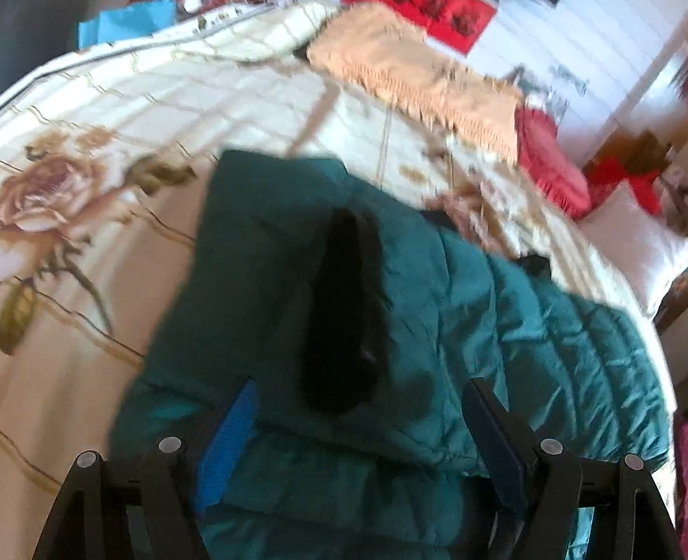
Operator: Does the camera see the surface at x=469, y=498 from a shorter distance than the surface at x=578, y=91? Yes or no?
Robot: yes
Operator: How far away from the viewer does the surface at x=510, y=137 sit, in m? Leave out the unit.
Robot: 0.773
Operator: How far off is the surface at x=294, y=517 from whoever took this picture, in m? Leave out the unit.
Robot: 0.113
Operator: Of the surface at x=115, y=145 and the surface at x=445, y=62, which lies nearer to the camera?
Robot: surface at x=115, y=145
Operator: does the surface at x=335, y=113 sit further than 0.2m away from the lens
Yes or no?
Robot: yes
